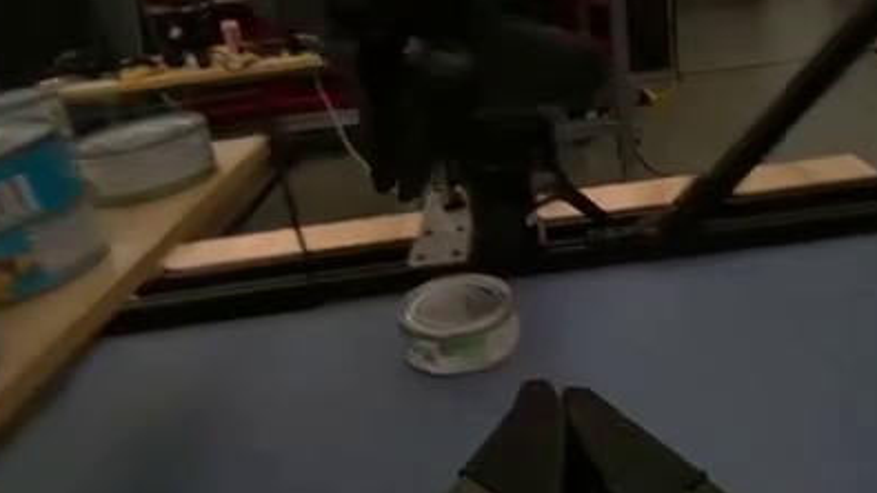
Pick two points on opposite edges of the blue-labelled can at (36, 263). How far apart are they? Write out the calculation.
Physical size ≈ 3.0 cm
Edge pixels: (22, 226), (47, 290)
Apparent size = √((47 - 22)² + (290 - 226)²) = 69 px
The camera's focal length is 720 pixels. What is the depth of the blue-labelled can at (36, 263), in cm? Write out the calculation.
Depth = focal length · physical size / apparent size = 720 · 3.0 / 69 = 31.3 cm
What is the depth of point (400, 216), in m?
0.732
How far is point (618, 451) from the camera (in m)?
0.083
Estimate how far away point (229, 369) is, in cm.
53.4
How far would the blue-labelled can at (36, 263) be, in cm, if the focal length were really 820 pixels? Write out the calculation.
Depth = focal length · physical size / apparent size = 820 · 3.0 / 69 = 35.7 cm
